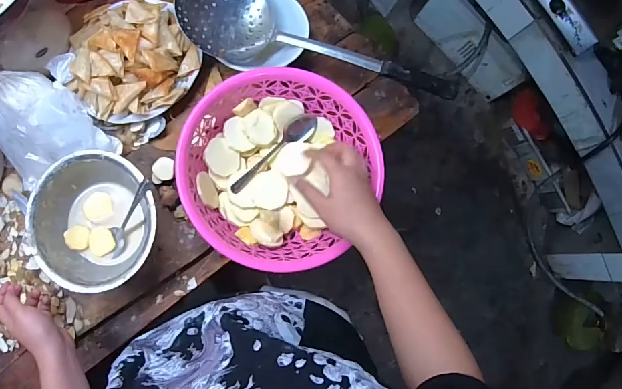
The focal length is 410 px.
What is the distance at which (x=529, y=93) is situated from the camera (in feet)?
4.47

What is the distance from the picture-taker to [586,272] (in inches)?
54.49

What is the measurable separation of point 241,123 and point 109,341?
37.3cm

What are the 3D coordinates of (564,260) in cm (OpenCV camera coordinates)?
(109.4, 26.2, 150.2)

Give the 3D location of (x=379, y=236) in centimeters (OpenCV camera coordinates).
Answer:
(7.5, 4.5, 44.6)

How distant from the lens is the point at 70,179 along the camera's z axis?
496mm

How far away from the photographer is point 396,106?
64.9 centimetres

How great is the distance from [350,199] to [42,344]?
388 mm

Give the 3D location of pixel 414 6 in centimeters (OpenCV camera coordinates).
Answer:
(45.9, -80.9, 160.5)

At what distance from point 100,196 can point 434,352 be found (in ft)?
1.55

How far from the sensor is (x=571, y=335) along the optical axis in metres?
1.47

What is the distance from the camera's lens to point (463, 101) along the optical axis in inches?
62.41

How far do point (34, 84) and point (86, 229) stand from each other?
0.23m

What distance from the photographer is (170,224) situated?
556 millimetres

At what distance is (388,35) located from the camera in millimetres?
1232

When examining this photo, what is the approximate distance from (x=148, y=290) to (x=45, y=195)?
0.650 feet

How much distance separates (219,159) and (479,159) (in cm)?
127.9

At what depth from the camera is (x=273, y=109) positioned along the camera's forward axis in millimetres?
576
